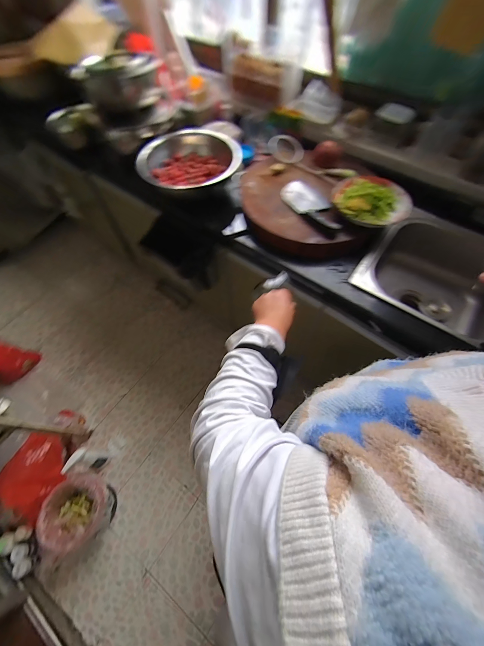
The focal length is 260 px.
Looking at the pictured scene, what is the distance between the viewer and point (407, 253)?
88.4 cm

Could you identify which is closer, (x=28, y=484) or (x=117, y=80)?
(x=117, y=80)

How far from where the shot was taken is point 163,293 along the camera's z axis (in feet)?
4.856

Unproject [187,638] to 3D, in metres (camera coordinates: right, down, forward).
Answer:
(-0.192, 1.111, 0.929)

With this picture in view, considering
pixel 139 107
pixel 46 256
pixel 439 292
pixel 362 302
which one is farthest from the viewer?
pixel 46 256

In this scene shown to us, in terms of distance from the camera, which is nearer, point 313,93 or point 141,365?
point 313,93

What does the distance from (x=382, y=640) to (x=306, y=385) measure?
0.740m

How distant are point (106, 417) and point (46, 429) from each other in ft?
0.944

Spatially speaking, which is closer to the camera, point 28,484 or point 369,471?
point 369,471

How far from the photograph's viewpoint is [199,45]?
0.990 m

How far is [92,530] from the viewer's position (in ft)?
2.966

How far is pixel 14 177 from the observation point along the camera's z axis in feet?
4.504

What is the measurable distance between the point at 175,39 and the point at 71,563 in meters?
1.884

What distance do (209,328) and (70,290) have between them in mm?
851

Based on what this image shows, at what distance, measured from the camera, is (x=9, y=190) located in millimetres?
1359

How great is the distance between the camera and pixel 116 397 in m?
1.309

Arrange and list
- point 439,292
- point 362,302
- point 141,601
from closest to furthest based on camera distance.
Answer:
point 362,302, point 439,292, point 141,601

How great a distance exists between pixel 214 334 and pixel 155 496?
2.627ft

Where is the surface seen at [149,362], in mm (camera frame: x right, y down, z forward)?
(-480, 204, 1363)

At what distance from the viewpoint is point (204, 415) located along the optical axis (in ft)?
1.032

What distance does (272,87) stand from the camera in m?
0.880

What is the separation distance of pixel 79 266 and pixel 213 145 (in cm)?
119.2

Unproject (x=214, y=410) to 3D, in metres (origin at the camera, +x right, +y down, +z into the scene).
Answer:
(-0.032, 0.103, 0.312)
